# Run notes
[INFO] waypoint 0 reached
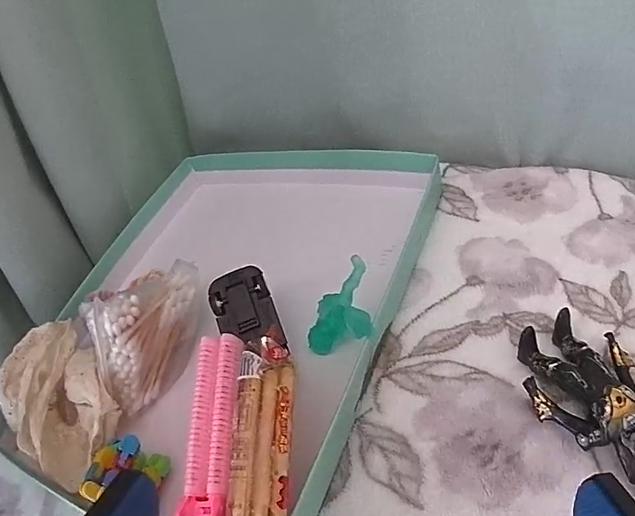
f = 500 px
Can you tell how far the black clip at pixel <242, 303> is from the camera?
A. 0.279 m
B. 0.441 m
A

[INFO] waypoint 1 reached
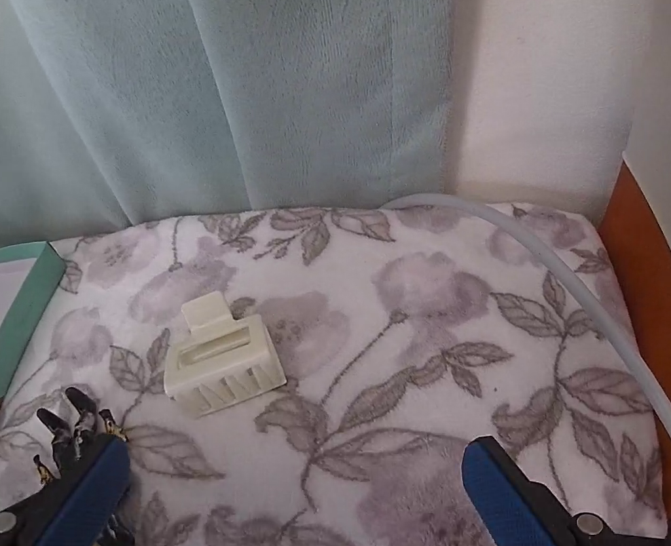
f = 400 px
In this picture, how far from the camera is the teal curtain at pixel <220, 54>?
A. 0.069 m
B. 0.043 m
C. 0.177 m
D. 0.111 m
C

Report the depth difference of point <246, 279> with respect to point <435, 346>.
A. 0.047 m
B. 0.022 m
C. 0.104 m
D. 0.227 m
A

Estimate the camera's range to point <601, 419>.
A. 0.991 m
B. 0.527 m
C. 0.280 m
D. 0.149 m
D

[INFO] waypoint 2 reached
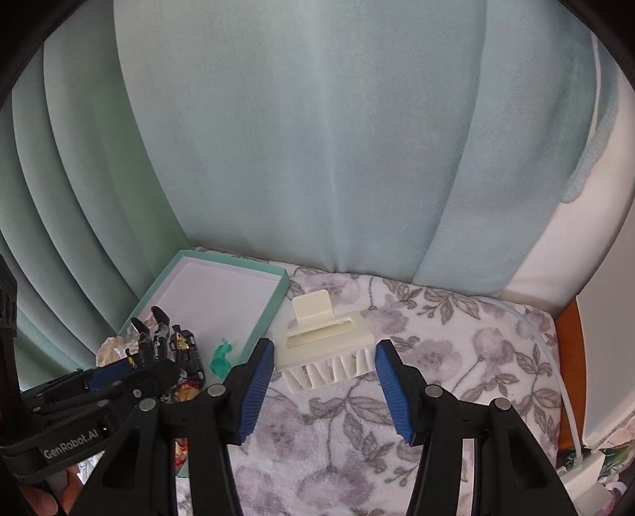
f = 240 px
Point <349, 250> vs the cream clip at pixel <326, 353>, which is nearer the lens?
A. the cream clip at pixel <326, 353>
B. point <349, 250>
A

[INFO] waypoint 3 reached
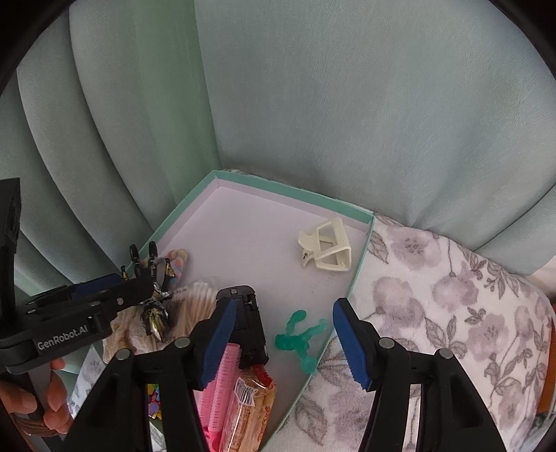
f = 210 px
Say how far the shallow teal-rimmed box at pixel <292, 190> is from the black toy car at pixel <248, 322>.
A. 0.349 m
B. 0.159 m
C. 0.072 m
B

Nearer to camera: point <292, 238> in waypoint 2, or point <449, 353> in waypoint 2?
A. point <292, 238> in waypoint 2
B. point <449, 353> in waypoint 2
B

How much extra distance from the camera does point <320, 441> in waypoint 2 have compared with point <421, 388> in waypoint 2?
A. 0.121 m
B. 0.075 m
A

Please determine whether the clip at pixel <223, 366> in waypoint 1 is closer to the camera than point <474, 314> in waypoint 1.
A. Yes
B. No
A

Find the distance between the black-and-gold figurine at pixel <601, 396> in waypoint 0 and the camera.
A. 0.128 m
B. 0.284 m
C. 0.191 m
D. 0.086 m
C

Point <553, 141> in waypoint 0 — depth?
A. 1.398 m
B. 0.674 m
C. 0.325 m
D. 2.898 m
C

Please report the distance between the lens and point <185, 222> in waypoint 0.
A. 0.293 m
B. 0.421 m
B

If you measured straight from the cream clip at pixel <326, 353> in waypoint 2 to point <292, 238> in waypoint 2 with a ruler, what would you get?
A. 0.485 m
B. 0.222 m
B

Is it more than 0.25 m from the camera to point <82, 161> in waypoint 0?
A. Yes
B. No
A

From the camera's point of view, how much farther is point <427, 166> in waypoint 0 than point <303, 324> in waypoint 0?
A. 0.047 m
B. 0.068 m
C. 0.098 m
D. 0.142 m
A

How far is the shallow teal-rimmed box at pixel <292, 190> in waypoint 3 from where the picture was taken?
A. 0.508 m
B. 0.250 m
B

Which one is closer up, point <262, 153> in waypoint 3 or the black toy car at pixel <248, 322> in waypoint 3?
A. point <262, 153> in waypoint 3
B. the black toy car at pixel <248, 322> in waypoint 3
B

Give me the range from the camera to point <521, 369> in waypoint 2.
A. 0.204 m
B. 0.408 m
A

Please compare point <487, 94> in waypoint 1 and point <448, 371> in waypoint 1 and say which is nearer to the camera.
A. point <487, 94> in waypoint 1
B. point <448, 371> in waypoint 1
B

